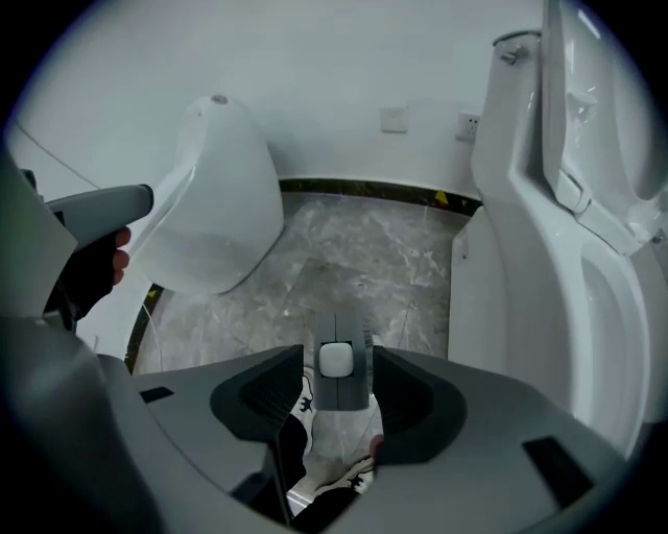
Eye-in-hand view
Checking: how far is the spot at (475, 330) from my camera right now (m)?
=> The camera is 0.279 meters from the spot at (475, 330).
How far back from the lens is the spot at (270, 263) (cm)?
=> Depth: 61.3 centimeters.
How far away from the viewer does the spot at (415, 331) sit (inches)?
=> Depth: 15.9 inches.
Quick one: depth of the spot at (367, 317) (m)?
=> I'd say 0.448 meters.
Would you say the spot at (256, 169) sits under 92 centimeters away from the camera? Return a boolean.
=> True
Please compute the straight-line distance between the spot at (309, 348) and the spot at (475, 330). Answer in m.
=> The distance is about 0.439 meters.
